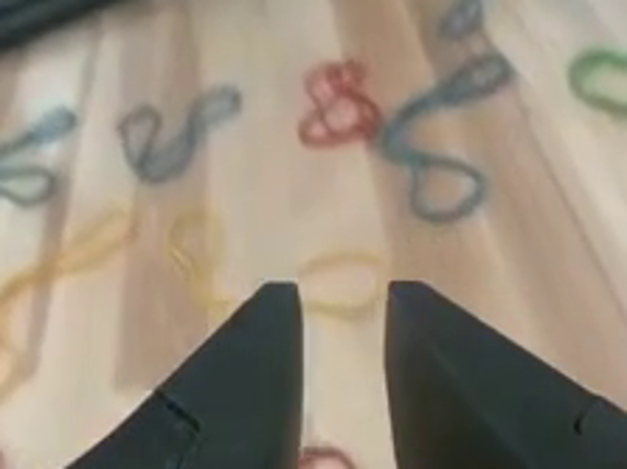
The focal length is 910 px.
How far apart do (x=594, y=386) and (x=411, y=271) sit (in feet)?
0.312

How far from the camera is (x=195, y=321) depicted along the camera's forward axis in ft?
1.373

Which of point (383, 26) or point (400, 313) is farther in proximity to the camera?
point (383, 26)

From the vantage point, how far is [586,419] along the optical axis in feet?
0.243

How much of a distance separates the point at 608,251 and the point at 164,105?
12.10 inches

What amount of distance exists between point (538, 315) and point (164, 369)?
16.2 centimetres

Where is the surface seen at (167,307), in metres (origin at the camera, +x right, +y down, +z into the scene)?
(-0.070, 0.034, 0.434)

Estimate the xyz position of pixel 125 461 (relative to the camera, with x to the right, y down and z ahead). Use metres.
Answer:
(-0.013, 0.016, 0.065)

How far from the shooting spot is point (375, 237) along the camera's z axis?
1.357 feet

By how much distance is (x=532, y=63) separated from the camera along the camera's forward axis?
46.0 centimetres

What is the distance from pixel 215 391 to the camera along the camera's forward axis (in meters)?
0.077

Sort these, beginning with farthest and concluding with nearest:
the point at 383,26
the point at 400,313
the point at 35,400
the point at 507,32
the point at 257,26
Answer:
the point at 257,26 → the point at 383,26 → the point at 507,32 → the point at 35,400 → the point at 400,313

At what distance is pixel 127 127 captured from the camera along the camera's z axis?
56.6cm

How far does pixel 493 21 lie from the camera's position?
0.499m

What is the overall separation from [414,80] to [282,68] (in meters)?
0.094

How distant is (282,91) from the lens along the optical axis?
0.527 meters

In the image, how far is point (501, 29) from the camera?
489 millimetres

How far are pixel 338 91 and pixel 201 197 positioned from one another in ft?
0.320

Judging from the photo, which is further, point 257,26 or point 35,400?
point 257,26

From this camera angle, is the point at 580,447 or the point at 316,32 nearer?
the point at 580,447

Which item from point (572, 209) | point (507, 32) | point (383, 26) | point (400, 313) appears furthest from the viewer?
point (383, 26)

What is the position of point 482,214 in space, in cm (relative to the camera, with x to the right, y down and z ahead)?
(7.2, -0.9, 39.9)

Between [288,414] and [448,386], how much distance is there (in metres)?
0.015
